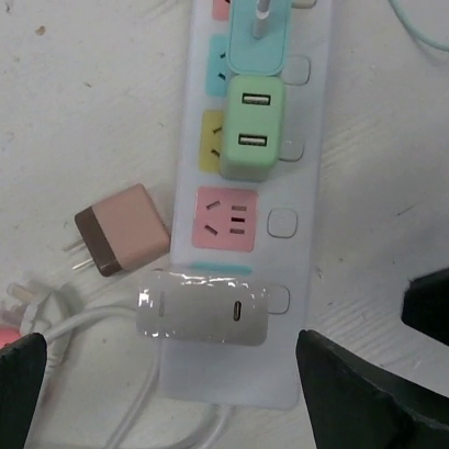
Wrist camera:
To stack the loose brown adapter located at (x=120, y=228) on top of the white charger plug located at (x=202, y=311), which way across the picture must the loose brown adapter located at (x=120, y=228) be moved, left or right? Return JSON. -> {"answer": "right"}
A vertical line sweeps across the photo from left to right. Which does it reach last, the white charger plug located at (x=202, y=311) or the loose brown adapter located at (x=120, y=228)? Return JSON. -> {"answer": "the white charger plug"}
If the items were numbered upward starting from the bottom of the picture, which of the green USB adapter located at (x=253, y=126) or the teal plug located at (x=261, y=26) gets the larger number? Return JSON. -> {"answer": "the teal plug"}
